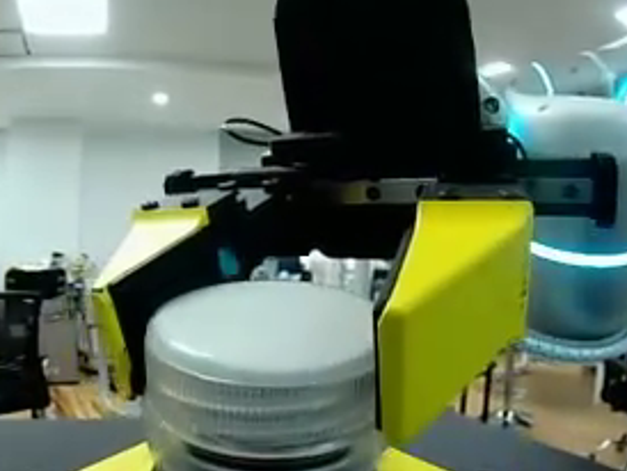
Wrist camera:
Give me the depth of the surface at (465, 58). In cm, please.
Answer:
15
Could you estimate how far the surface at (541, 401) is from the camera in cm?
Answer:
330
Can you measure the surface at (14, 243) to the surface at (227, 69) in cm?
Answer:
243
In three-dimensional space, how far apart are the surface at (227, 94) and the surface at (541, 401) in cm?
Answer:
346
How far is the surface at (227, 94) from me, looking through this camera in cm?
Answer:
378
